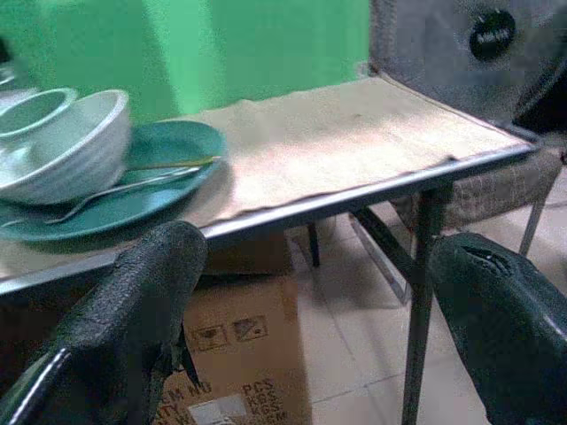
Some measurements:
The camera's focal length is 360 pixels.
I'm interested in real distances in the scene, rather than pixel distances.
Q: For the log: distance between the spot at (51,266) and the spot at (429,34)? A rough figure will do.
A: I'd say 788 millimeters.
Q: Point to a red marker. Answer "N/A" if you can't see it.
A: N/A
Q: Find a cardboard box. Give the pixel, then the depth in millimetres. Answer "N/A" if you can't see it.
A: (238,355), 631 millimeters
